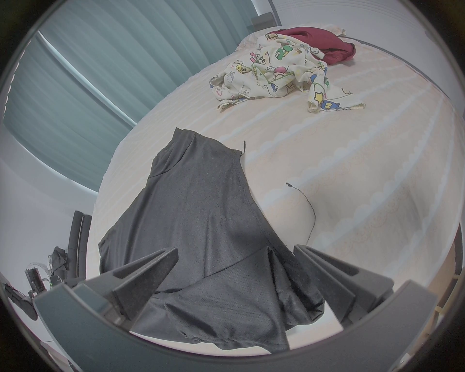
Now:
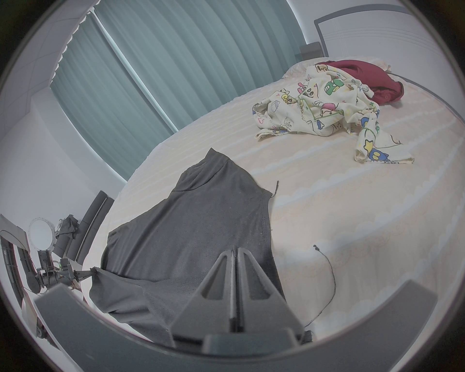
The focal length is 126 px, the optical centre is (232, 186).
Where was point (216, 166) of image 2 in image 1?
[186, 143]
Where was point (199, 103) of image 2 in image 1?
[154, 90]
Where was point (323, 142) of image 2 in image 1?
[280, 102]
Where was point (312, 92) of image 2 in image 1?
[263, 60]
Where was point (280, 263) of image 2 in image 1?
[262, 205]
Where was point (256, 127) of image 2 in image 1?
[215, 100]
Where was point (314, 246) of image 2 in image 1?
[287, 183]
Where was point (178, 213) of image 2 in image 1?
[160, 195]
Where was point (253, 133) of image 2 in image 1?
[214, 106]
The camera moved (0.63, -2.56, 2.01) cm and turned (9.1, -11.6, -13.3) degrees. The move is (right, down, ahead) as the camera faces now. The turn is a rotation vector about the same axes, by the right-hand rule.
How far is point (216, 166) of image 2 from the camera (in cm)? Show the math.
In image 1: (186, 143)
Lens distortion: small
Corrected for the turn = (186, 143) rotated by (-9.1, 11.6, 13.3) degrees = (222, 160)
Shift in x = 222 - 216 = 6 px, too small to triangulate
Depth by eye ≈ 27.1 cm
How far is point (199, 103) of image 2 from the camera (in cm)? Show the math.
In image 1: (154, 90)
Lens distortion: too large to triangulate
Depth by eye ≈ 122.0 cm
